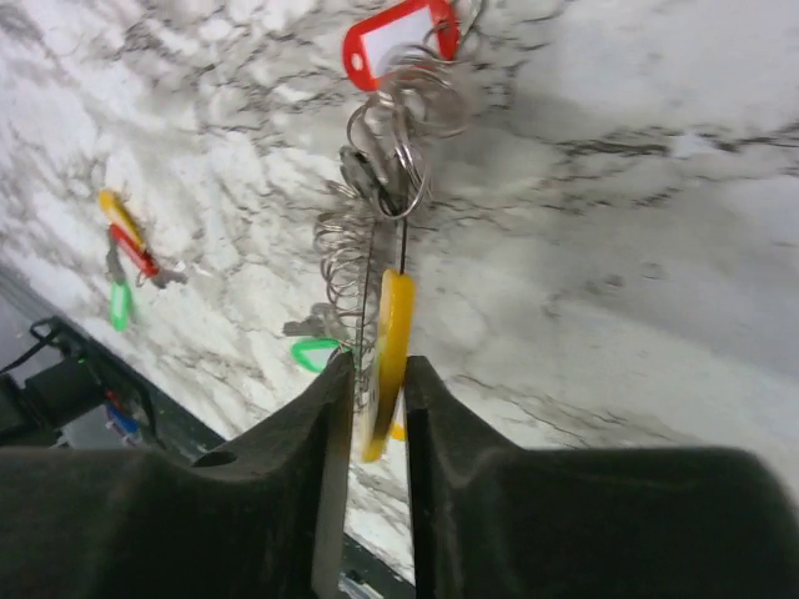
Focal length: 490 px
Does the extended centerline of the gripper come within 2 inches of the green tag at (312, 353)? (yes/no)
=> No
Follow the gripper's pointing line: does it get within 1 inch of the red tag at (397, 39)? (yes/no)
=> No
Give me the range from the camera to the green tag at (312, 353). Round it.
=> 11 inches
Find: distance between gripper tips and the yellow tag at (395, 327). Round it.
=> 1 inch
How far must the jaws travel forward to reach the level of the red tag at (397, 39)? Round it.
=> 3 inches
